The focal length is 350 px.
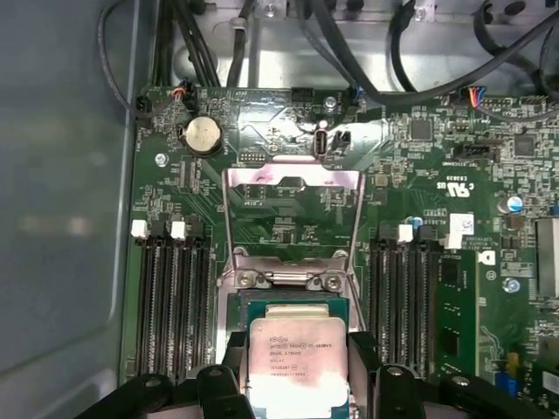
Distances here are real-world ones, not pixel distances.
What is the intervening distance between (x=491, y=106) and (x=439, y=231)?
0.078 metres

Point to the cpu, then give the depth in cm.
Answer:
[297,353], 15.3 cm

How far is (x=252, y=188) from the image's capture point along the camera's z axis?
189 mm

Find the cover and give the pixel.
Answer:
(294, 175)

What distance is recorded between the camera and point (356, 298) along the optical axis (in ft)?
0.610

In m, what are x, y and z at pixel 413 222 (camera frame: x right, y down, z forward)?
(0.073, 0.005, 0.185)

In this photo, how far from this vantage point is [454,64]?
0.212 m

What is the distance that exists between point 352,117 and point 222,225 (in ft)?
0.314

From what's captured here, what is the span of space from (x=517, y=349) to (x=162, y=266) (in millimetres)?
196

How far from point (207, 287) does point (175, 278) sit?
0.70 inches

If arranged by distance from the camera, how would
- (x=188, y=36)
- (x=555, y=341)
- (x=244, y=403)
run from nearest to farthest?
(x=244, y=403) → (x=555, y=341) → (x=188, y=36)

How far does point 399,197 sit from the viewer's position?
0.192 metres

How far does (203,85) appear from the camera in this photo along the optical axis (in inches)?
8.30

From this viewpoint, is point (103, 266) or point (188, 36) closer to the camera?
point (103, 266)

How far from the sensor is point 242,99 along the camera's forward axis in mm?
199

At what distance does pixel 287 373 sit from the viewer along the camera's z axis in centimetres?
15.2

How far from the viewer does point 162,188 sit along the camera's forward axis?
195mm

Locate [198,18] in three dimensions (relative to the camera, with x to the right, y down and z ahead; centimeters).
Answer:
(-5.1, -12.6, 22.2)

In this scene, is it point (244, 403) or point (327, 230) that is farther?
point (327, 230)
